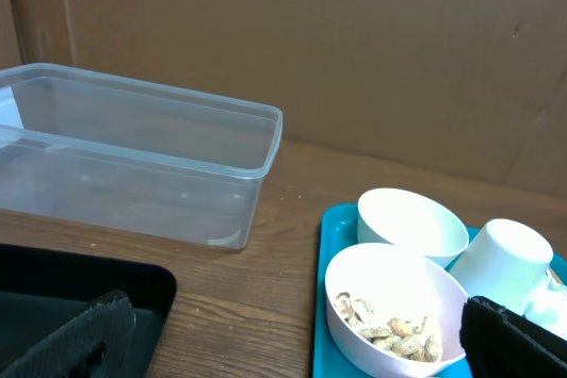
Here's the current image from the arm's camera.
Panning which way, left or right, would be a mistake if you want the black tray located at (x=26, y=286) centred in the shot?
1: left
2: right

2

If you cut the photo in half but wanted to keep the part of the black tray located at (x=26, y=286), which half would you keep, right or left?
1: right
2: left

2

